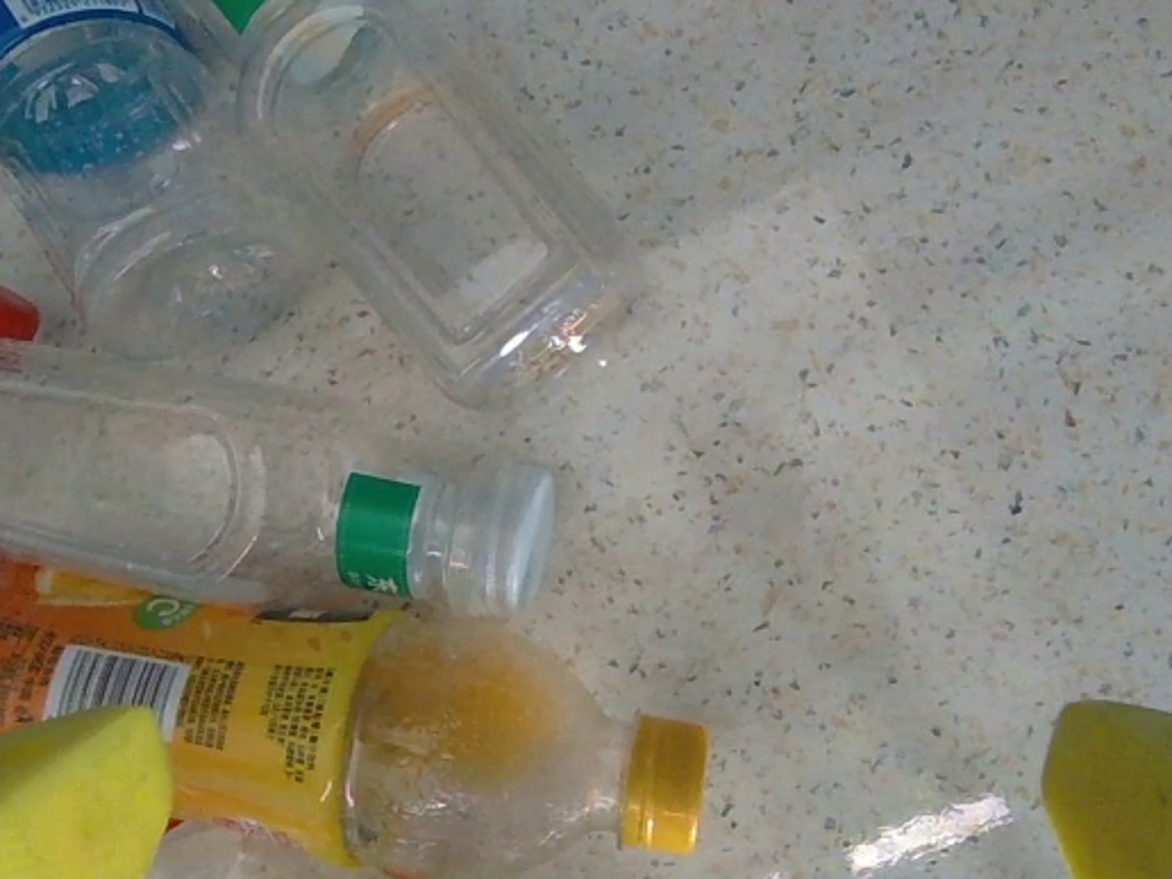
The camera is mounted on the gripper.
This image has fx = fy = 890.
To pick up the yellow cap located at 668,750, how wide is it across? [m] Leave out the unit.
0.018

